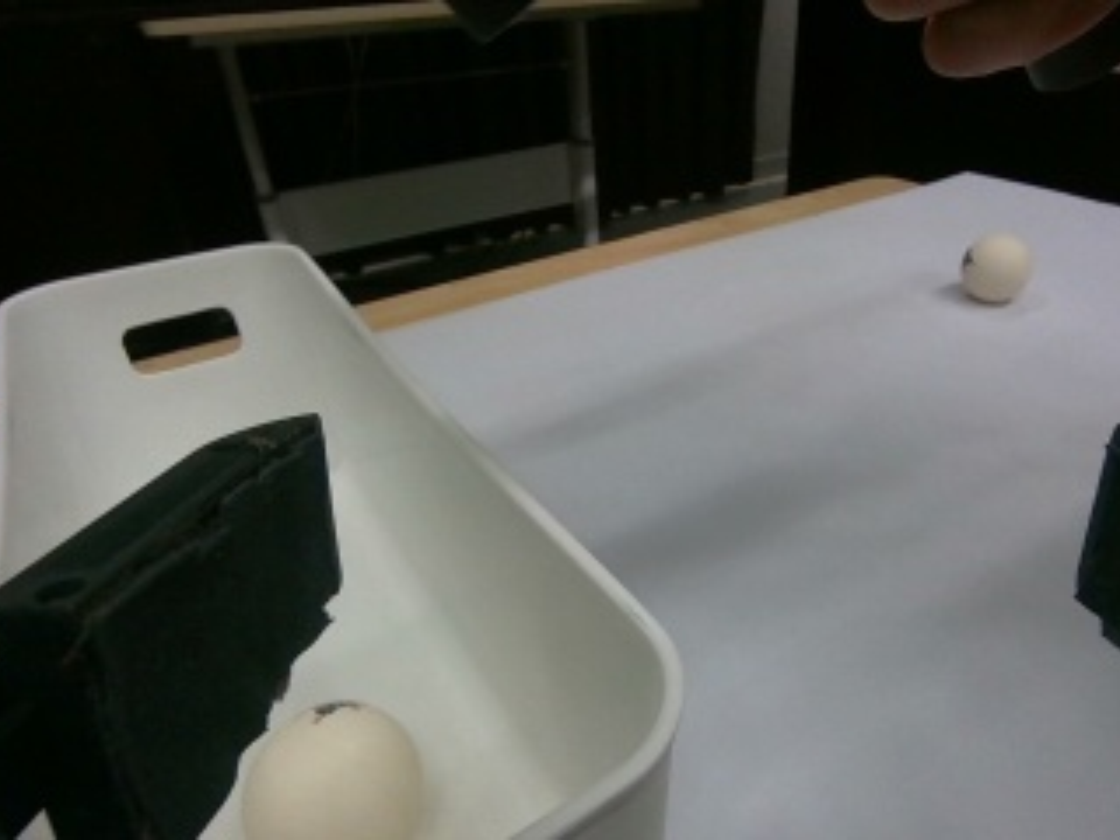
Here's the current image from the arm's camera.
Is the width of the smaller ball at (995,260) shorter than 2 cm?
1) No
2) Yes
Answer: 1
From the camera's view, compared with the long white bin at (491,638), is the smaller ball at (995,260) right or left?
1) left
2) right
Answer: 2
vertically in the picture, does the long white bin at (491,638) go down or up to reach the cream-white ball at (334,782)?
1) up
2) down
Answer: 2
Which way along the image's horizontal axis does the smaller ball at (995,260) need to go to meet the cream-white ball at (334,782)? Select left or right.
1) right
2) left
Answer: 2
